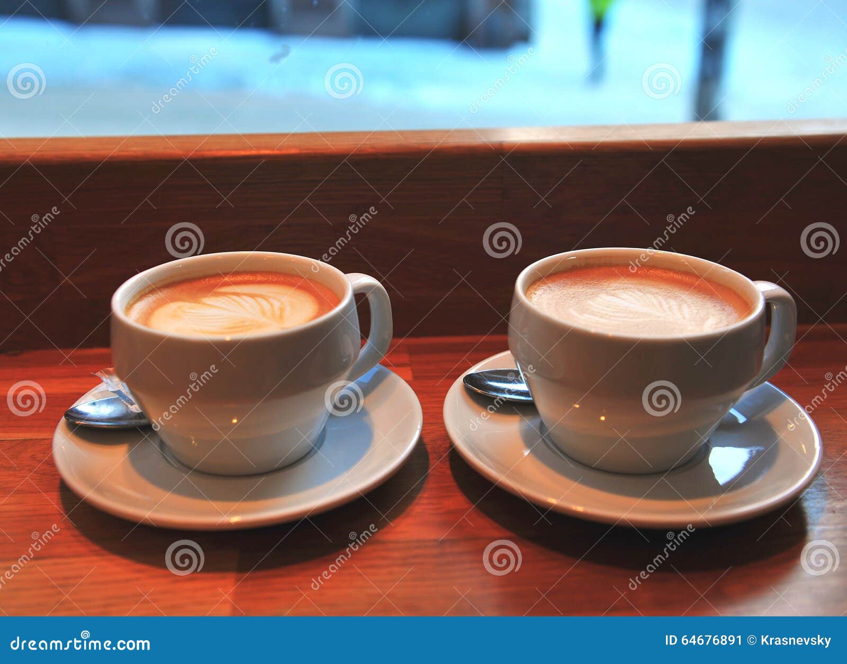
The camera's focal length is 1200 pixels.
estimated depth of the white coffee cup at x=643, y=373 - 474 millimeters
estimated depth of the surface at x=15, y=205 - 615 millimeters
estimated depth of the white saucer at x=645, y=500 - 489 millimeters
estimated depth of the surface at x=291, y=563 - 475 millimeters
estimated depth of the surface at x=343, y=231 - 638 millimeters
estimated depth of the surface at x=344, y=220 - 636 millimeters
